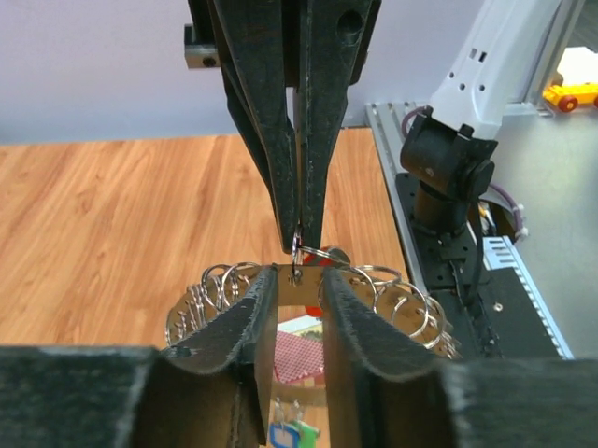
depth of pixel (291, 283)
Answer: ~0.149 m
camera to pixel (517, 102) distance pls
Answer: ~0.715 m
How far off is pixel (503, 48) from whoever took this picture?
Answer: ~0.350 m
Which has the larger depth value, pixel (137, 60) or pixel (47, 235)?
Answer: pixel (137, 60)
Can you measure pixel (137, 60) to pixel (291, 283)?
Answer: ~0.652 m
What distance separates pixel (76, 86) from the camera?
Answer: ~0.697 m
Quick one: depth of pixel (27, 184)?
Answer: ~0.615 m
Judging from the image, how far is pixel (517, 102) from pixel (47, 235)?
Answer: ~0.781 m
